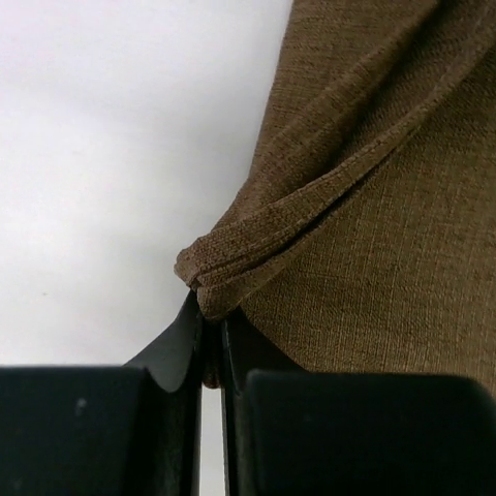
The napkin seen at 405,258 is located seven centimetres from the end effector's fingertips.
